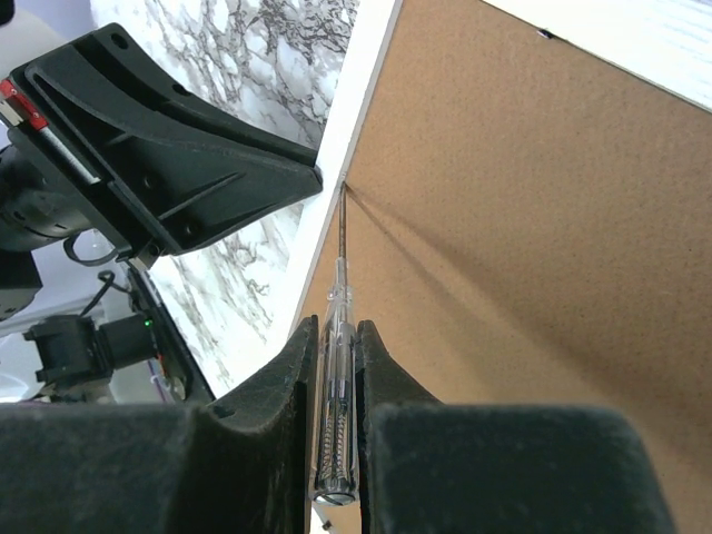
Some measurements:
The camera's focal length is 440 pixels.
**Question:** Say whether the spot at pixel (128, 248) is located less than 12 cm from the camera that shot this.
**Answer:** no

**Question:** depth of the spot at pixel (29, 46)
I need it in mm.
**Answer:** approx. 194 mm

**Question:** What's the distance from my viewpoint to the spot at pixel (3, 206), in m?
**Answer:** approx. 0.225 m

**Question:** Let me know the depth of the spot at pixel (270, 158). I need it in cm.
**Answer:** approx. 20.0 cm

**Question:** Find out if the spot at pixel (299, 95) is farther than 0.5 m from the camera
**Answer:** no

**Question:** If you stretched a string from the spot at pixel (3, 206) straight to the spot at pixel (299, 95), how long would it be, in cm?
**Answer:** approx. 16.7 cm

